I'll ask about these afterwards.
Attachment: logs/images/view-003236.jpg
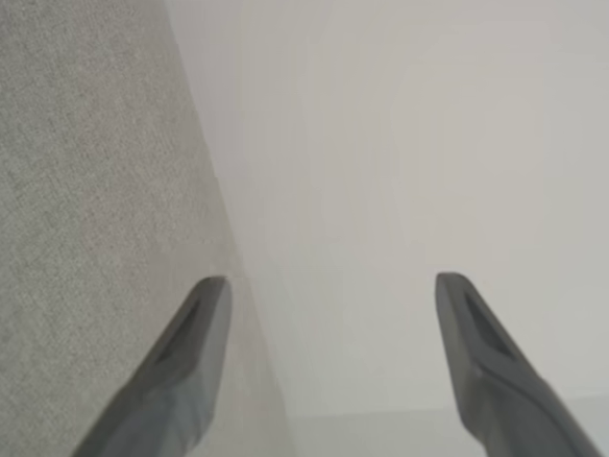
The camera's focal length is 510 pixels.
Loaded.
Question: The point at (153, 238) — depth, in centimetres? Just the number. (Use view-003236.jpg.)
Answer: 27

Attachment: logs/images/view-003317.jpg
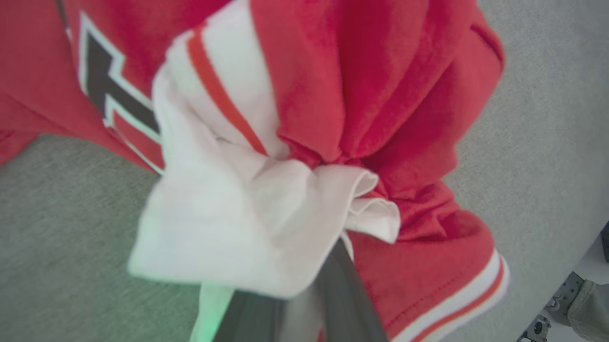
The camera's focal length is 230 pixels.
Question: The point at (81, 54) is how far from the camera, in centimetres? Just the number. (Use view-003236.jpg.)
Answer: 23

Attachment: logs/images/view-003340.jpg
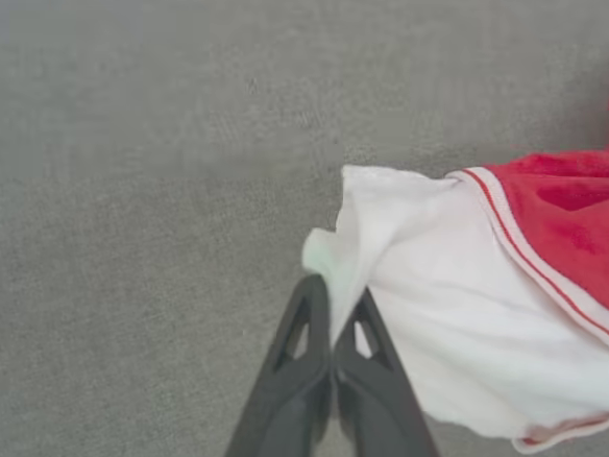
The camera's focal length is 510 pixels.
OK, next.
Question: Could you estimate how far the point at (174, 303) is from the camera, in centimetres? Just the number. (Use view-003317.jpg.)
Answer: 9

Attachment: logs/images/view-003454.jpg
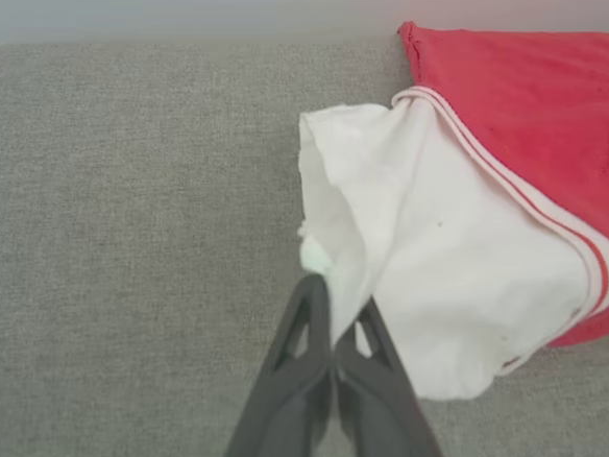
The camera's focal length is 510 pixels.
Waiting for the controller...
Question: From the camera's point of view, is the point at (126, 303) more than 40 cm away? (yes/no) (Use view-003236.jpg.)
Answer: No.

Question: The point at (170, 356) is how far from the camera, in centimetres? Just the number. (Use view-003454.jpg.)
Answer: 20

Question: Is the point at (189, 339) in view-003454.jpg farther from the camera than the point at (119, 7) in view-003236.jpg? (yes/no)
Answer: No.

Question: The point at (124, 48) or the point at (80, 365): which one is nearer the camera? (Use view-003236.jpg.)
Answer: point at (80, 365)

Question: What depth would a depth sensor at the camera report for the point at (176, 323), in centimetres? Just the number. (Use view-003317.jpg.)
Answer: 9

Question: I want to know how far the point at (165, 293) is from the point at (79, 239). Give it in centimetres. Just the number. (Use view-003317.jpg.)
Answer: 4

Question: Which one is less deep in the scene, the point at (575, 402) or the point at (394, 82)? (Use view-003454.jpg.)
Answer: point at (575, 402)

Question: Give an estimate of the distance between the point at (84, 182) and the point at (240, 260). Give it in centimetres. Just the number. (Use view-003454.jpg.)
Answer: 8

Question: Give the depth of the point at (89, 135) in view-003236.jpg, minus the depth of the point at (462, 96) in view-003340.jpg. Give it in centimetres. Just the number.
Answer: -7

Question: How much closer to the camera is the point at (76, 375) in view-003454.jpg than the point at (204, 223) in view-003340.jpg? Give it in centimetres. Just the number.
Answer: 8

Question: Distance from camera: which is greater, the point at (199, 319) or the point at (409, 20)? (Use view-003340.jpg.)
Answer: point at (409, 20)

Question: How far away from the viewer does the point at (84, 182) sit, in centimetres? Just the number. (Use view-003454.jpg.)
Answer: 24

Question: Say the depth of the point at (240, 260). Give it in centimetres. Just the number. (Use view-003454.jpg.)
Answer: 22

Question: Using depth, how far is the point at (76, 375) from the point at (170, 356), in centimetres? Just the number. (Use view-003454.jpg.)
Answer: 4

